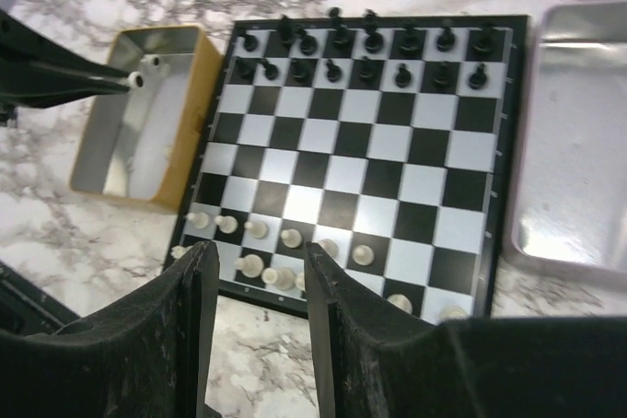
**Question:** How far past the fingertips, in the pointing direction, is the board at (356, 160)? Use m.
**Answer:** 0.16 meters.

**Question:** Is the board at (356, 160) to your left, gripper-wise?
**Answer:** No.

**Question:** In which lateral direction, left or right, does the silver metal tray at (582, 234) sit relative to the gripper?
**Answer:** Right.

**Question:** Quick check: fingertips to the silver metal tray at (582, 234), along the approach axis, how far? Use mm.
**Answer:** 82 millimeters.

